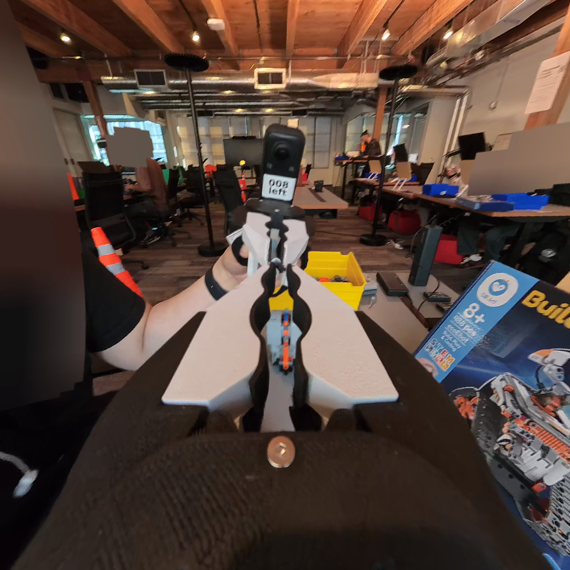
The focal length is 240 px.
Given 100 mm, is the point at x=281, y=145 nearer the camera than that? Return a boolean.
false

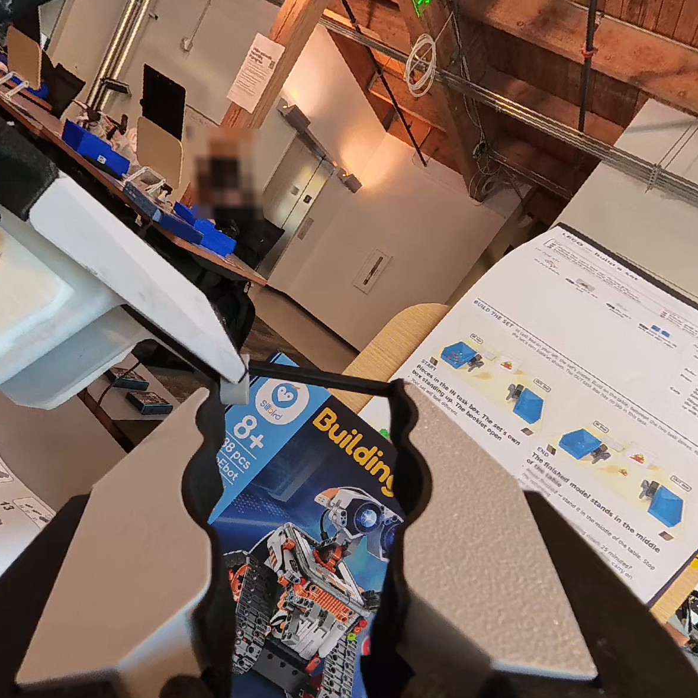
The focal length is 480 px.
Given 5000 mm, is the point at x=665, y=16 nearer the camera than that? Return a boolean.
true

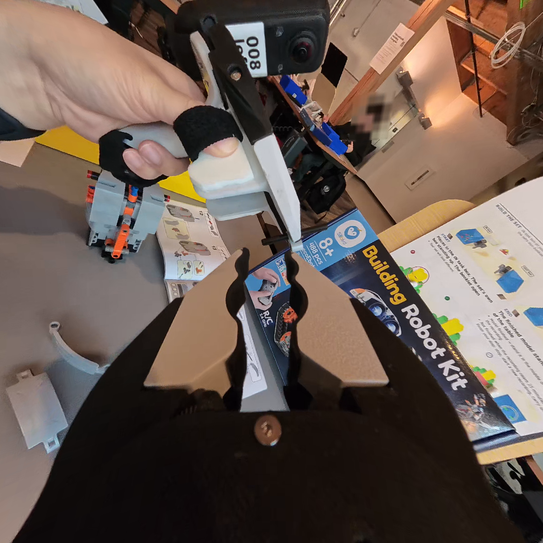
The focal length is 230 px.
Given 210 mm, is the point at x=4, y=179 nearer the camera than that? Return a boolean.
false

